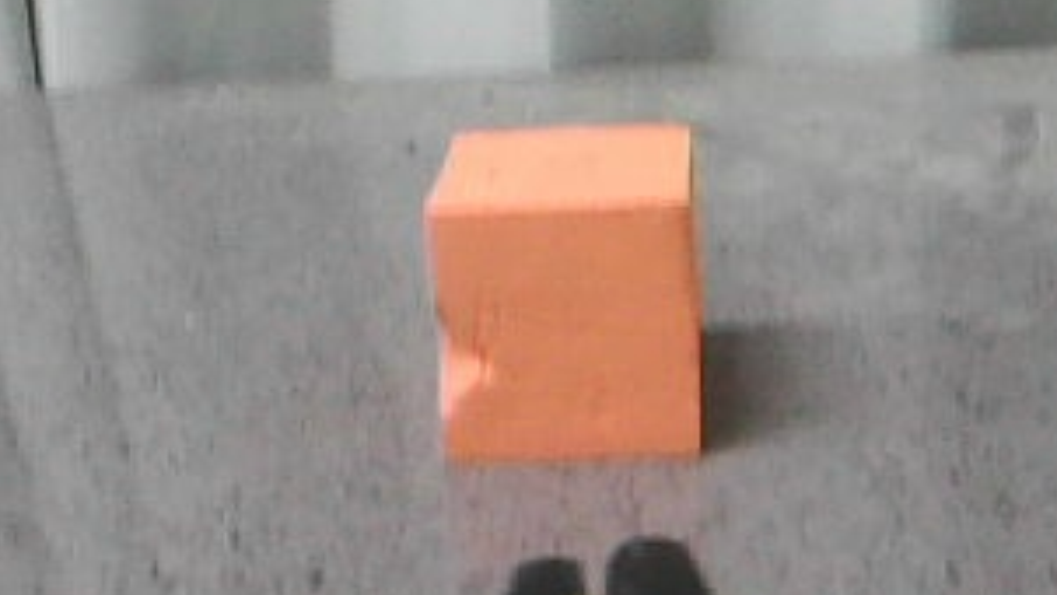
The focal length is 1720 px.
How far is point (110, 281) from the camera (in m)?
0.525
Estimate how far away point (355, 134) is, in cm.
66.7
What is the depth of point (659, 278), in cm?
37.8
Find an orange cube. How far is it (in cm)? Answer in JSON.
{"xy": [561, 250], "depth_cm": 37.7}
